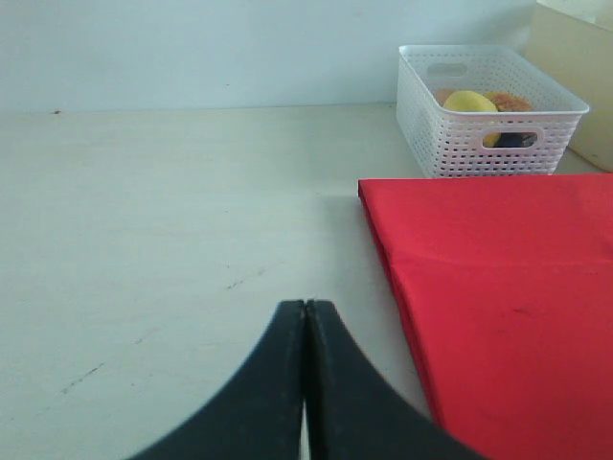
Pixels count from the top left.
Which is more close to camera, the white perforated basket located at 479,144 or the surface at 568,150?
the white perforated basket located at 479,144
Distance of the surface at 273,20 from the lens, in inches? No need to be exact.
24 in
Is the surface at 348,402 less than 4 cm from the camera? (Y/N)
N
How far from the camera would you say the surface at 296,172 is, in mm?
526 mm
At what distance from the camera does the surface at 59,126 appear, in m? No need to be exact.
0.61 m
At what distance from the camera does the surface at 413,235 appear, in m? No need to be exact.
0.40 m
